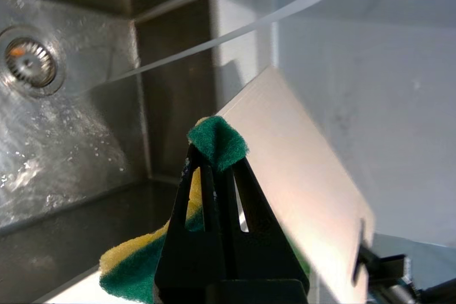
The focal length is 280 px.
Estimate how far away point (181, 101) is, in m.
0.594
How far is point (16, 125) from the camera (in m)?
0.456
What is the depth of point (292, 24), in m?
0.598
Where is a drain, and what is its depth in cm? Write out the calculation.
Location: (28, 57)
Edges: (29, 26), (29, 94)
Size in pixels = 94 - 26 = 68 px
True size ≈ 11.3 cm
Distance from the camera = focal length · true size / size in pixels = 280 · 11.3 / 68 = 46.5 cm
